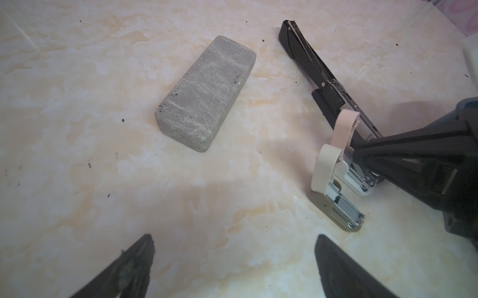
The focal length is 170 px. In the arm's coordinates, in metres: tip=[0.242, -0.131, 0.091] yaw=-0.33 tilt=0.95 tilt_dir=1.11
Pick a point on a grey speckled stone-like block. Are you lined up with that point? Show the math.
Grey speckled stone-like block: at (193, 110)
Where the gripper would land if it went straight down: (217, 243)
Error right in the image ~ -0.034 m
Error up in the image ~ 0.124 m
Image right, in the arm's axes = (cos(yaw), sin(yaw)) = (cos(-0.33), sin(-0.33)) = (0.946, -0.324)
Image up, in the arm's axes = (-sin(yaw), cos(yaw)) = (0.324, 0.946)
Move = error right * image right + error up * image up = -0.034 * (0.946, -0.324) + 0.124 * (0.324, 0.946) = (0.008, 0.128) m
New position = tip + move = (0.242, -0.131) + (0.008, 0.128) = (0.250, -0.003) m
Distance to move = sqrt(0.008**2 + 0.128**2) = 0.128 m
Lined up (within 0.02 m)? 0.128 >= 0.02, so no
